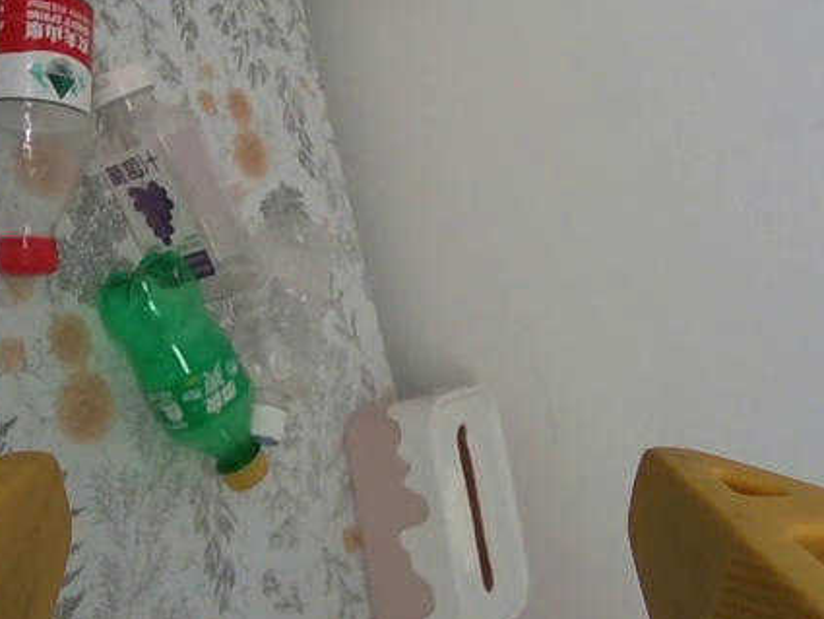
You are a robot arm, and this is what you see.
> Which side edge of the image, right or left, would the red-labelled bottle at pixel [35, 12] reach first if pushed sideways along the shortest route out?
left
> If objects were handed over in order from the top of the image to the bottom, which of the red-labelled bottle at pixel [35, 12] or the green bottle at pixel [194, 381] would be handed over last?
the green bottle
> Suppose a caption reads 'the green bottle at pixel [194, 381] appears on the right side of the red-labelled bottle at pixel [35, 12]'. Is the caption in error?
no
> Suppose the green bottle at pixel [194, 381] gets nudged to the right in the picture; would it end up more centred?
yes
